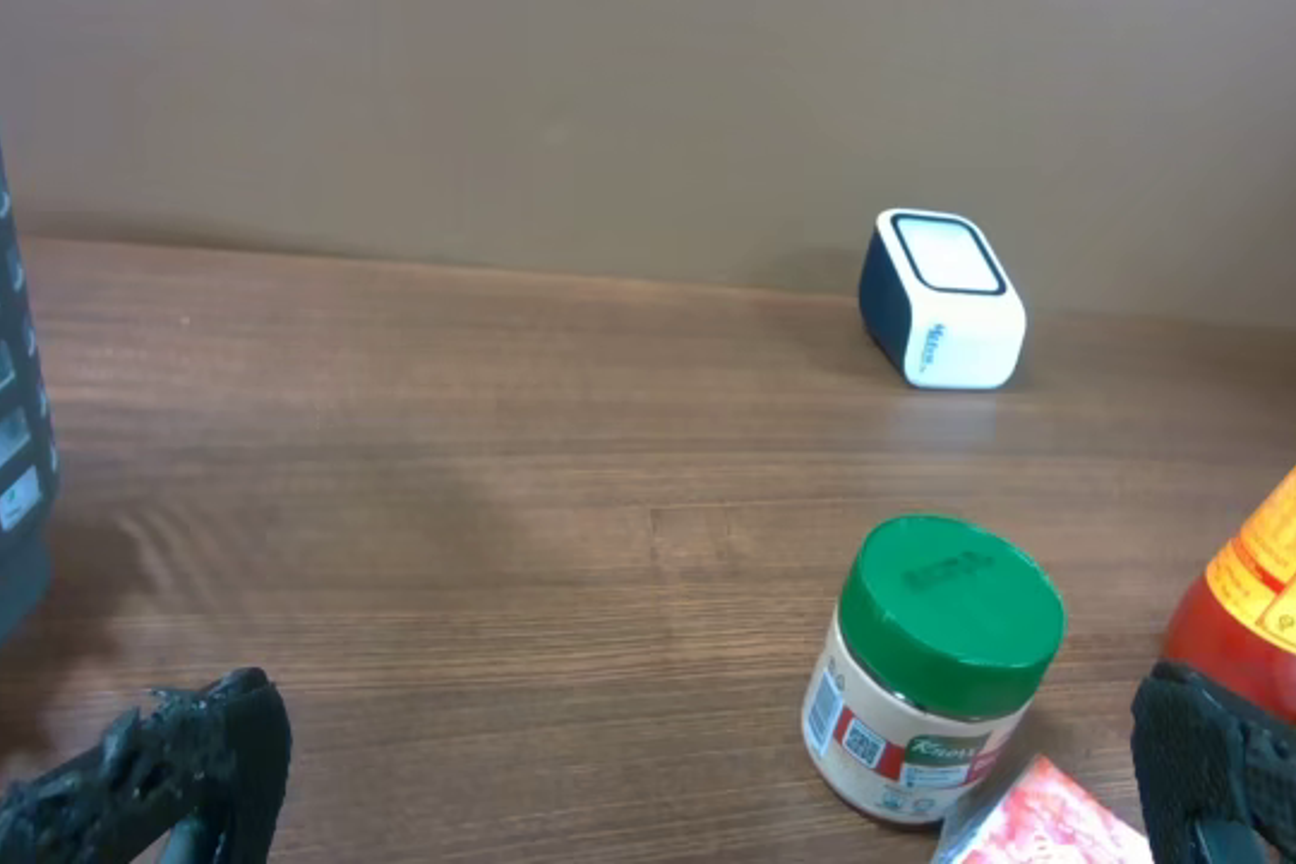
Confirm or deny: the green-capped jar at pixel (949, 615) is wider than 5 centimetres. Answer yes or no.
yes
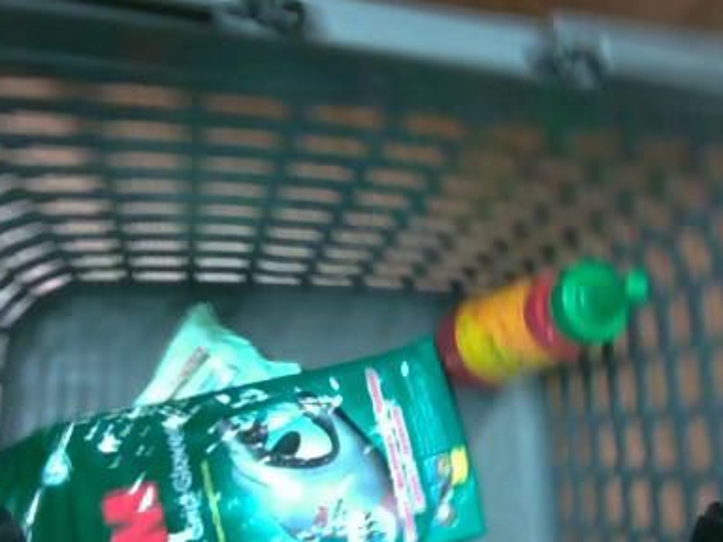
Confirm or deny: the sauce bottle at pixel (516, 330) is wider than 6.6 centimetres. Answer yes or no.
no
